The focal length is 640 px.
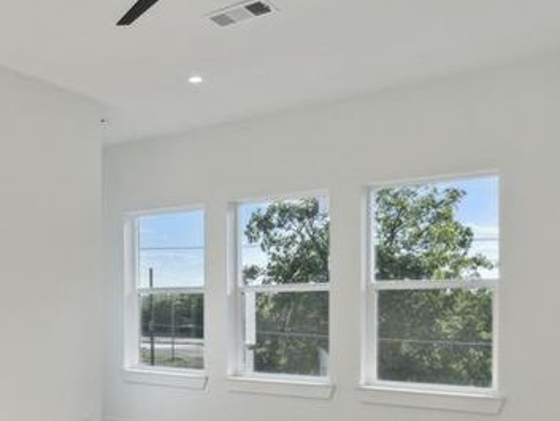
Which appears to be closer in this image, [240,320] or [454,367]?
[454,367]

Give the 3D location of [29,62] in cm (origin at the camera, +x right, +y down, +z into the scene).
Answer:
(-163, -96, 410)

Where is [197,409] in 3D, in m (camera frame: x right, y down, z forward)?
(-0.74, 1.78, 5.55)

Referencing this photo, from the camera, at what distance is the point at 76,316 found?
4.52 m

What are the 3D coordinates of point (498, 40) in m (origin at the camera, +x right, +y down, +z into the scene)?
(1.24, -0.97, 4.42)

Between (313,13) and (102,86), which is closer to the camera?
(313,13)

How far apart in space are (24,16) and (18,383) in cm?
228

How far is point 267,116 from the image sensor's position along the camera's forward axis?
222 inches

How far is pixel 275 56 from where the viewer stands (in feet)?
14.2

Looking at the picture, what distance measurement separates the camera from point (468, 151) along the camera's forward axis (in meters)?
4.90

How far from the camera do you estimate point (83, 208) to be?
15.5 ft

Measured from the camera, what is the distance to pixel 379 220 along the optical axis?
522 cm

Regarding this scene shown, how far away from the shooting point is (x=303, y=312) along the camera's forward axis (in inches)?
211

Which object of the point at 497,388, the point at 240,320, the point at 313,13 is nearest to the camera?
the point at 313,13

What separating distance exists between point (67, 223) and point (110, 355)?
210cm

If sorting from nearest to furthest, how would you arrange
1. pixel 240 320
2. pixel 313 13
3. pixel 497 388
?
pixel 313 13 → pixel 497 388 → pixel 240 320

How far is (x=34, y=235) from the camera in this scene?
13.9ft

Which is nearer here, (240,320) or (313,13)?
(313,13)

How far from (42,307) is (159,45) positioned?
1.90m

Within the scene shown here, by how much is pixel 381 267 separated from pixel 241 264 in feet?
4.05

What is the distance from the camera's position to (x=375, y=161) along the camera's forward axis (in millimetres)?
5164

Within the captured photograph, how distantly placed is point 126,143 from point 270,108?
1.63 meters

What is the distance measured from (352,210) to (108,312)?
268 cm
